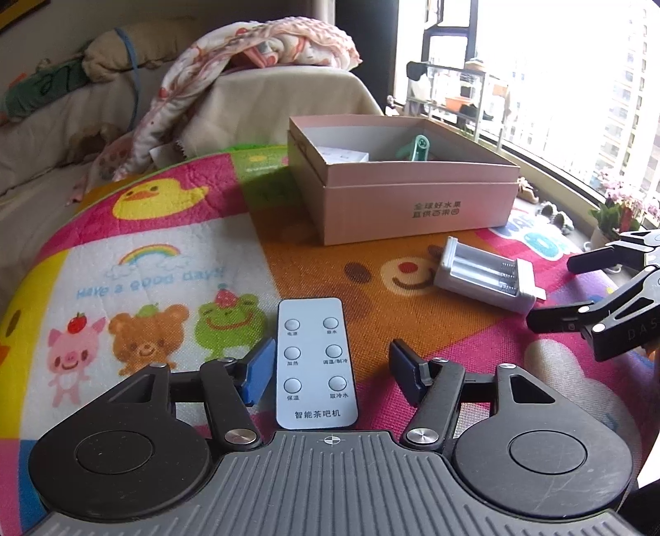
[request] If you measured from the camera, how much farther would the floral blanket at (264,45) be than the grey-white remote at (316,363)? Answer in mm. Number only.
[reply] 267
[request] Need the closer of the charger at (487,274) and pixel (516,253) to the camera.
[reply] charger at (487,274)
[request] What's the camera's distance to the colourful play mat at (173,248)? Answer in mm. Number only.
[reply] 239
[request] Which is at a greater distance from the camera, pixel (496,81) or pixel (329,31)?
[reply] pixel (496,81)
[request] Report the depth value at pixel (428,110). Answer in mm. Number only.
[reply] 2529
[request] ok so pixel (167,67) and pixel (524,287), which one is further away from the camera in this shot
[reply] pixel (167,67)
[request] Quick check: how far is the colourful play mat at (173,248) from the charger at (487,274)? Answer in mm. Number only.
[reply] 253
